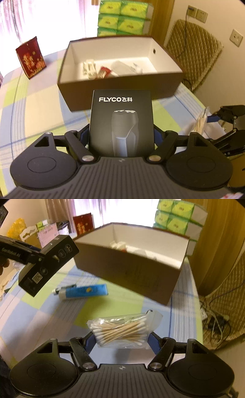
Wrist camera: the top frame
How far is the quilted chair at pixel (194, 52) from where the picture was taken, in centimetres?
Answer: Close to 62.8 centimetres.
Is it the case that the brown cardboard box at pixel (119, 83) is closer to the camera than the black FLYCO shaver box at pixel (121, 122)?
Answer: No.
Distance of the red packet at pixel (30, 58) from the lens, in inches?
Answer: Depth: 11.7 inches.
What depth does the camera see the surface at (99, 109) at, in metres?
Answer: About 0.122 metres from the camera.
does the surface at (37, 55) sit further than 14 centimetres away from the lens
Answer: Yes.
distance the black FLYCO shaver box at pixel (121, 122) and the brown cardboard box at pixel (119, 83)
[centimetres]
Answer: My estimate is 14.0 centimetres.
